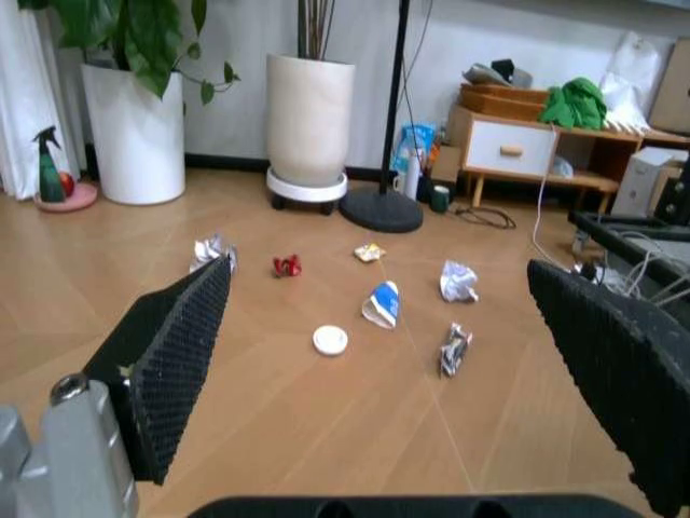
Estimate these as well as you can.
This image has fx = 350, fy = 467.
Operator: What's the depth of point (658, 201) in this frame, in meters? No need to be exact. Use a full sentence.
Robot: Point (658, 201) has a depth from the camera of 1.7 metres.
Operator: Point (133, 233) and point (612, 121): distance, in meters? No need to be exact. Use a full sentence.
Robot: The estimated distance from point (612, 121) to point (133, 233) is 2.4 metres.
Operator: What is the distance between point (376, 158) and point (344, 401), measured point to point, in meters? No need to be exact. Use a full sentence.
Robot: Going straight from point (376, 158) to point (344, 401) covers 1.5 metres.
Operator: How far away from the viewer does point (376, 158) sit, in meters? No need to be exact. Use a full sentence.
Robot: The camera depth at point (376, 158) is 2.1 metres.
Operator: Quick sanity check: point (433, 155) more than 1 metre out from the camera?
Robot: Yes.
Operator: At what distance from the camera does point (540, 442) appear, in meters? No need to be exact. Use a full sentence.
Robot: Relative to the camera, point (540, 442) sits at a depth of 0.8 metres.
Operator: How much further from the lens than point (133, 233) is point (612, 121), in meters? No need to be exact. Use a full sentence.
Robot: Along the optical axis, point (612, 121) is offset behind point (133, 233) by 0.6 metres.
